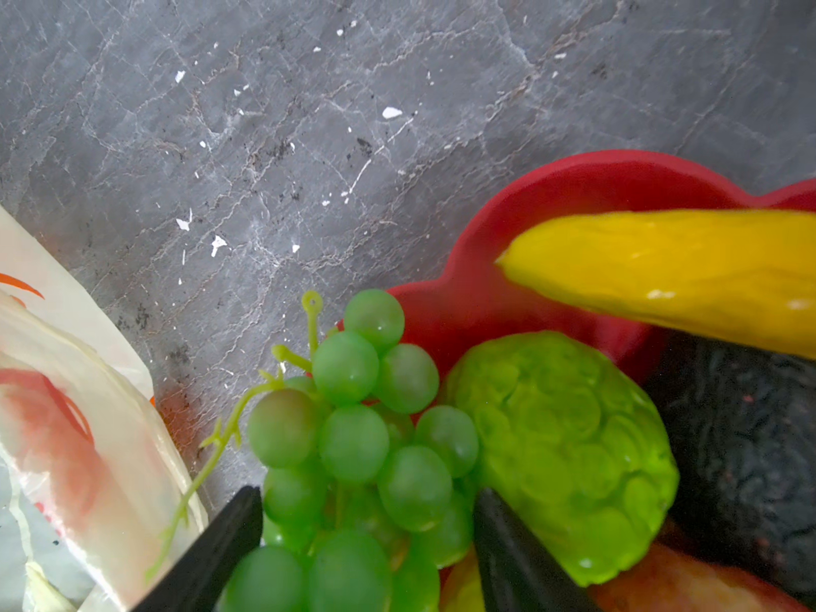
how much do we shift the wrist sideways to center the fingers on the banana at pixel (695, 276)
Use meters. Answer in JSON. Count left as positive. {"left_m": -0.066}
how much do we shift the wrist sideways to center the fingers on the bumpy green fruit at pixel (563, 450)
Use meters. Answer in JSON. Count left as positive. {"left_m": -0.054}
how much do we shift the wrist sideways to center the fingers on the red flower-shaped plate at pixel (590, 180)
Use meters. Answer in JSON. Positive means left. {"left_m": -0.070}
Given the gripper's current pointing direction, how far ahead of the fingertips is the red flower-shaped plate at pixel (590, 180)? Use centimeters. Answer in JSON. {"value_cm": 4.8}
